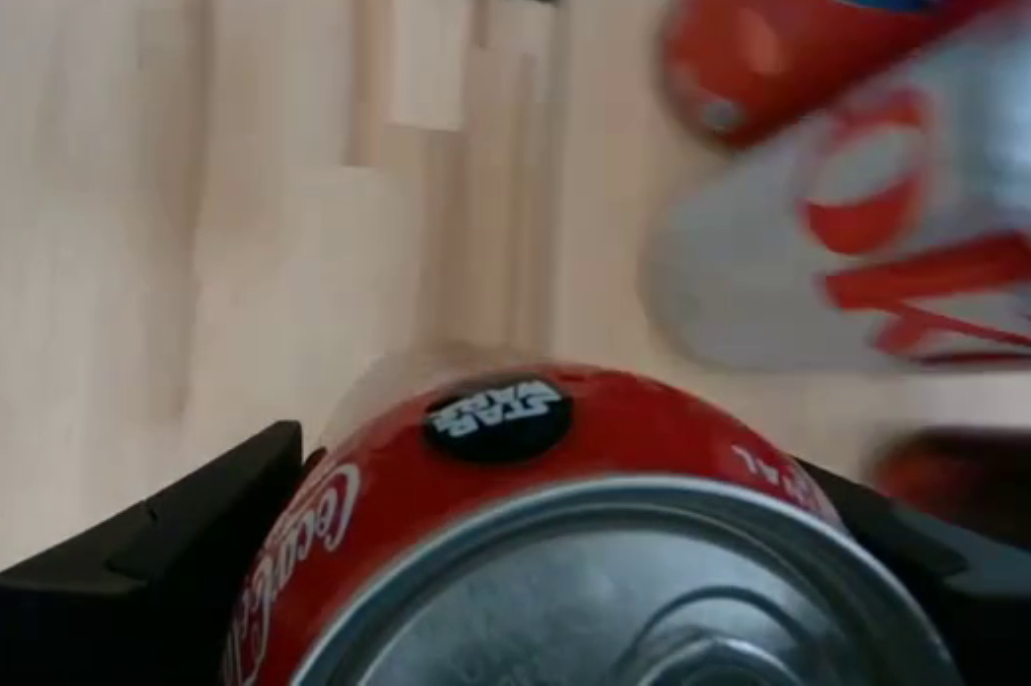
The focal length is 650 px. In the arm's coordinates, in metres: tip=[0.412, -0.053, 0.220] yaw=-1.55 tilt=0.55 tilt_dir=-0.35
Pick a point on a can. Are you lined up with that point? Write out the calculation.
Can: at (550, 531)
Spot straight below the gripper: (507, 444)
Offset right in the picture ≈ -0.013 m (measured parallel to the ground, though from here the point appears right of the landing spot)
Offset up in the picture ≈ -0.007 m
Picture right, in the arm's axes = (cos(yaw), sin(yaw)) = (cos(-1.55), sin(-1.55)) = (0.021, -1.000)
Picture up, in the arm's axes = (-sin(yaw), cos(yaw)) = (1.000, 0.021)
Move = offset right · picture right + offset up · picture up = -0.013 · (0.021, -1.000) + (-0.007) · (1.000, 0.021) = (-0.007, 0.013) m
Target = tip + move = (0.412, -0.053) + (-0.007, 0.013) = (0.405, -0.040) m
Distance to move = √((-0.007)² + 0.013²) = 0.015 m
Lined up (within 0.02 m)? 0.015 < 0.02, so yes
